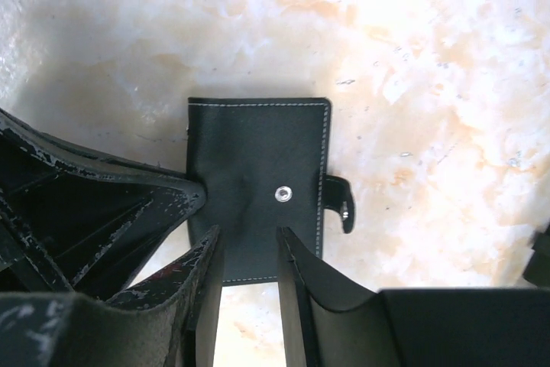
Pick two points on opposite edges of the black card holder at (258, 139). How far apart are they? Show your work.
True size: about 10.7 cm
Opposite edges: (267, 98), (273, 280)
Apparent size = sqrt((273 - 267)^2 + (280 - 98)^2) = 182 px
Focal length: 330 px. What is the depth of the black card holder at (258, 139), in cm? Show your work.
Distance from the camera = focal length * true size / apparent size = 330 * 10.7 / 182 = 19.4 cm
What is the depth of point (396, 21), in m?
0.19
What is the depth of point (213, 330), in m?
0.12
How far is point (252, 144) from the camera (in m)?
0.18
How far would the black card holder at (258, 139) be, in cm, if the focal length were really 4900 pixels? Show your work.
Distance from the camera = focal length * true size / apparent size = 4900 * 10.7 / 182 = 288.1 cm
